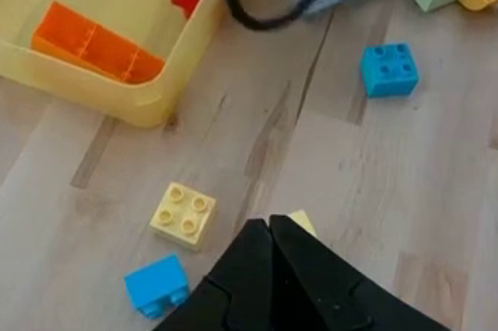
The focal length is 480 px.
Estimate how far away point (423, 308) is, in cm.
28.7
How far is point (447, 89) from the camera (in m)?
0.353
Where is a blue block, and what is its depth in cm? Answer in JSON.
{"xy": [155, 285], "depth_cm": 26.4}
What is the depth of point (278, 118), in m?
0.345
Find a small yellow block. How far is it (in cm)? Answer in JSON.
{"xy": [182, 216], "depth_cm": 29.4}
